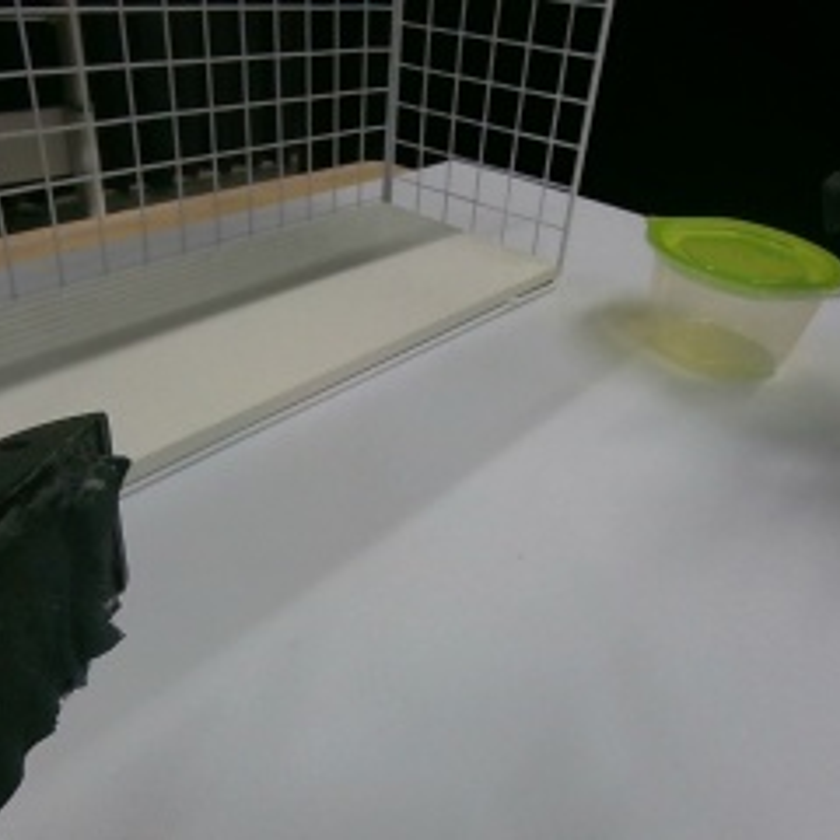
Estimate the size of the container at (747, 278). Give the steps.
Real span ≈ 8.2 cm
Opposite edges: (653, 296), (821, 301)
Apparent span = √((821 − 653)² + (301 − 296)²) = 168 px
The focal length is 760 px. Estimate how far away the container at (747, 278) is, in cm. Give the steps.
Distance from the camera = focal length × real span ÷ apparent span = 760 × 8.2 ÷ 168 = 37.1 cm
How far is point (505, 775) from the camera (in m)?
0.209
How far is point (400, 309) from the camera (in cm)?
42.2
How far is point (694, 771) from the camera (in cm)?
21.5
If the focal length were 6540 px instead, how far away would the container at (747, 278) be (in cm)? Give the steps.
Distance from the camera = focal length × real span ÷ apparent span = 6540 × 8.2 ÷ 168 = 319.2 cm
